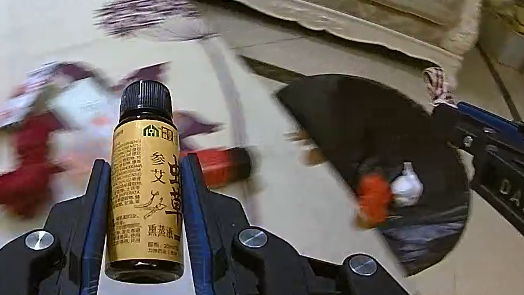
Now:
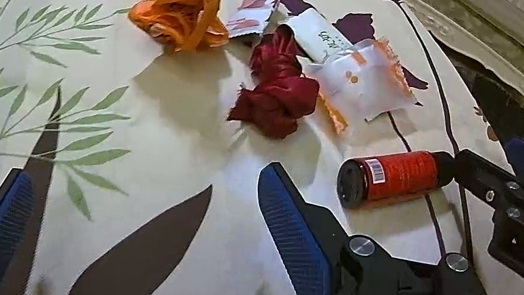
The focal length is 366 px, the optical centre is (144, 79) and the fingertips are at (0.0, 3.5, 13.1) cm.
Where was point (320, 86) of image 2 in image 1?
[65, 159]
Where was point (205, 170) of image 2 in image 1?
out of view
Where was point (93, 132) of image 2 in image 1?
out of view
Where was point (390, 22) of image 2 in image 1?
[192, 63]
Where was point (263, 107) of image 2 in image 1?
[3, 193]
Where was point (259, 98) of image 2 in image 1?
[0, 186]
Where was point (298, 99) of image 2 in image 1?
[24, 185]
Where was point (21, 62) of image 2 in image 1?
out of view
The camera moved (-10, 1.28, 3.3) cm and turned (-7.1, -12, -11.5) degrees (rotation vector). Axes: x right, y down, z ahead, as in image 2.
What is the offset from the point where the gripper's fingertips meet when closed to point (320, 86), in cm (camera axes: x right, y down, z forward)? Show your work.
In image 1: (65, 159)
Lens distortion: too large to triangulate
Estimated depth ≈ 18.0 cm
Right of the camera ≈ 9.4 cm
Down from the camera ≈ 0.3 cm
From the fingertips = (right, down, depth) − fingertips = (9.4, 0.3, 18.0) − (0.0, 3.5, 13.1) = (9.4, -3.2, 4.9) cm
Between the fingers? no
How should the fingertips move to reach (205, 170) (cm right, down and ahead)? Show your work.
In image 1: out of view, so can't triangulate
Estimated depth ≈ 15.8 cm
Right of the camera = (x − centre x) × depth ÷ focal length = (205 − 144) × 15.8 ÷ 366 = 2.6 cm
Down from the camera = (y − centre y) × depth ÷ focal length = (170 − 79) × 15.8 ÷ 366 = 3.9 cm
From the fingertips = (right, down, depth) − fingertips = (2.6, 3.9, 15.8) − (0.0, 3.5, 13.1) = (2.6, 0.4, 2.7) cm
Between the fingers? no
